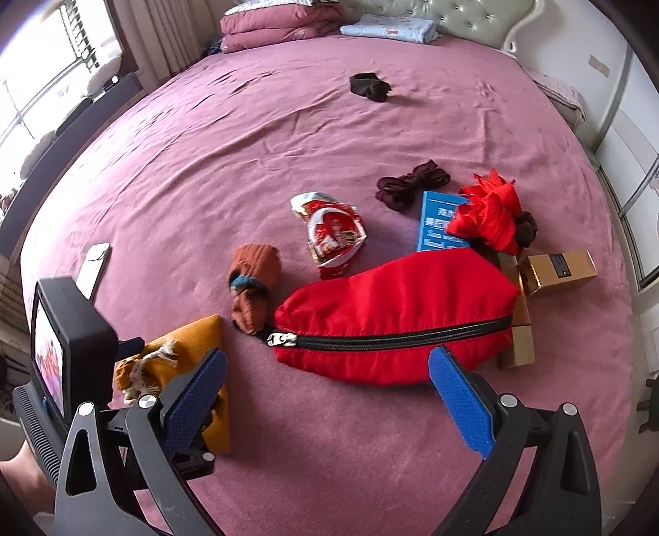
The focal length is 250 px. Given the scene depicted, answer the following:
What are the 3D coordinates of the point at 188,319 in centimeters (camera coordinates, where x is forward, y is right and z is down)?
(23.6, -14.7, 4.5)

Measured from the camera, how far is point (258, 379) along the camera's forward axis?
0.203m

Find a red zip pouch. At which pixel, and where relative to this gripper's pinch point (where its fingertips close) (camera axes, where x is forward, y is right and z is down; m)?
(395, 317), offset (0.041, 0.046, -0.008)

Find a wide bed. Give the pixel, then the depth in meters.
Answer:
(288, 136), 0.367 meters

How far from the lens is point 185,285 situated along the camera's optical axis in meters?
0.255

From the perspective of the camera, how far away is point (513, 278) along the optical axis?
7.64 inches

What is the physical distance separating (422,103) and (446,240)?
14.85 inches

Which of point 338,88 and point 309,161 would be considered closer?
point 309,161

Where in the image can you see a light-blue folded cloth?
(389, 29)

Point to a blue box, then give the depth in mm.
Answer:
(438, 224), 204 mm

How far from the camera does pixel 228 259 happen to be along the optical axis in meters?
0.264

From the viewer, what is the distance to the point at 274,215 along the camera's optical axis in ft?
0.938

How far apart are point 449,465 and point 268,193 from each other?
0.352 meters

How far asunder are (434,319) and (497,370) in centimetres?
9.9

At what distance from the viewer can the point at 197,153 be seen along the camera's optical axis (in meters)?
0.383

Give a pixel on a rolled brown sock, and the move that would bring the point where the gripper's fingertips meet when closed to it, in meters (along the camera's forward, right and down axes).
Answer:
(253, 284), offset (0.077, -0.063, -0.030)

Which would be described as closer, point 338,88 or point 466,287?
point 466,287

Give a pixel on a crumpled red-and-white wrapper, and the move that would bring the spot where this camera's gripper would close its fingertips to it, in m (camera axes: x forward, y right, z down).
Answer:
(331,232), offset (0.107, 0.003, -0.078)

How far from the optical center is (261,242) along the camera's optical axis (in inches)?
10.55

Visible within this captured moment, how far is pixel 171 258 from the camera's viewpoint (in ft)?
0.900

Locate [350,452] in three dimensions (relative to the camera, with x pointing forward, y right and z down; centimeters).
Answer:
(16.7, 1.8, 14.0)

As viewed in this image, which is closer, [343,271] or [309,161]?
[343,271]

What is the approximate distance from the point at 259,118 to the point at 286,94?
118 millimetres
